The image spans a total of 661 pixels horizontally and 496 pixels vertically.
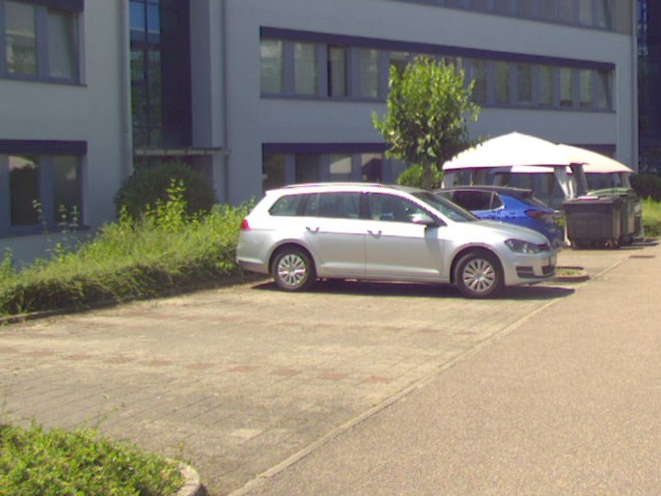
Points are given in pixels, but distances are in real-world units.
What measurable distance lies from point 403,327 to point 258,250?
4052 mm

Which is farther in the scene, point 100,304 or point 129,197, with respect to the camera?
point 129,197

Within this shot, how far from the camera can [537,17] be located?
3481cm

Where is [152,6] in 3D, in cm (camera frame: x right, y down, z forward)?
(-467, -625, 2585)

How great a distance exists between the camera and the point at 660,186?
35870mm

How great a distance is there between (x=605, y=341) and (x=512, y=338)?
88cm

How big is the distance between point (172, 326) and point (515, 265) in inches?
172

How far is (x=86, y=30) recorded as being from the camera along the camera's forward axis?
22.8m

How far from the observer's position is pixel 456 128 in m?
15.3

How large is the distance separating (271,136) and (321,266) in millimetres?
14879

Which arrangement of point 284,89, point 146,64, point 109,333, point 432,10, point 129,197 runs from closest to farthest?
point 109,333 < point 129,197 < point 146,64 < point 284,89 < point 432,10

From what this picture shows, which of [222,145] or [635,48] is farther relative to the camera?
[635,48]

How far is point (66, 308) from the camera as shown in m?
11.4

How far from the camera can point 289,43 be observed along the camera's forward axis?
27.9 metres

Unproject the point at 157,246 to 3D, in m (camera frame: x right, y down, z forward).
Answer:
(-2.34, -0.04, 13.56)

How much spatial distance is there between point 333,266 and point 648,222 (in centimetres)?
1412

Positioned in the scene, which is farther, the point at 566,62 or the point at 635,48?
the point at 635,48

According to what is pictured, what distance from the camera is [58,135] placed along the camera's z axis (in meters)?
22.1

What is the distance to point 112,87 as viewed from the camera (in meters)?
23.7

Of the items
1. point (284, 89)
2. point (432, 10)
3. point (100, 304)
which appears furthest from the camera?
point (432, 10)

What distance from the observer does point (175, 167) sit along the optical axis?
2246 cm

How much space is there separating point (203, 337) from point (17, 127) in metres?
13.1

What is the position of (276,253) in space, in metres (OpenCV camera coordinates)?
(-0.73, 0.06, 13.60)
